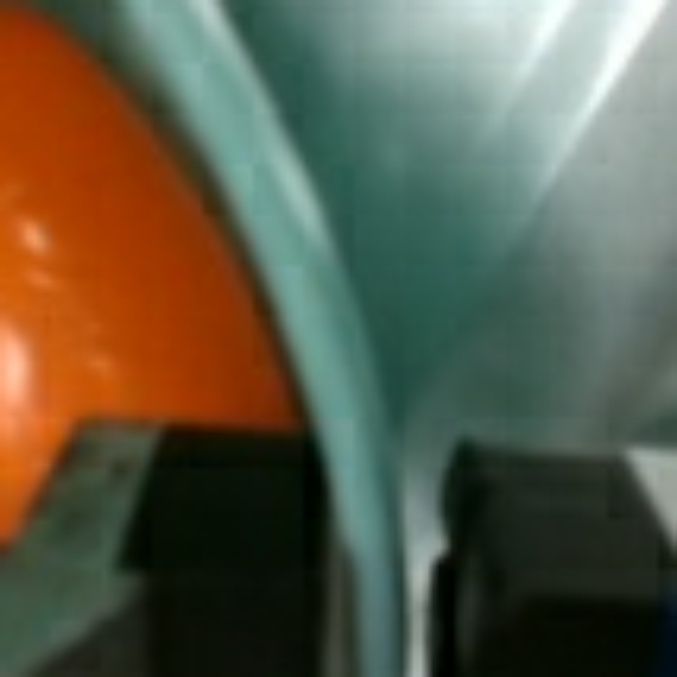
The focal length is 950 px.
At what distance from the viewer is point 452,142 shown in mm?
142

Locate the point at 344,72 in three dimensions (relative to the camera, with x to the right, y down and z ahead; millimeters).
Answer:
(1, -38, 140)

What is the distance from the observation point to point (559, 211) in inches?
5.66

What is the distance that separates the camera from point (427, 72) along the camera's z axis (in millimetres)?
139

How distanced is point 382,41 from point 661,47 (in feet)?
0.127

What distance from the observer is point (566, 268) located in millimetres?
146

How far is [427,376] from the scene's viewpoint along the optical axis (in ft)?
0.507

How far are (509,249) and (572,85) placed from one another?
0.98 inches

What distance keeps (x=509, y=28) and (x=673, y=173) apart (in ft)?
0.103

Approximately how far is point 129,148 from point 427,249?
4.8 cm

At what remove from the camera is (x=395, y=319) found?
0.498 ft

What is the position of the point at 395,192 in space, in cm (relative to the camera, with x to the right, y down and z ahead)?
(0.9, -2.2, 14.5)

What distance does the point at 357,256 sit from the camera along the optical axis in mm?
149

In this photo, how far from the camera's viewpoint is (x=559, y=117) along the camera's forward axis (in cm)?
14.0

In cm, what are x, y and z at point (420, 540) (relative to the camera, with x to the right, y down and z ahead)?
(1.4, 3.5, 16.3)

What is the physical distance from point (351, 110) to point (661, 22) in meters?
0.044

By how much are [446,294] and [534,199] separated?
2.0 cm

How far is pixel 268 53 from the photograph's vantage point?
141 millimetres
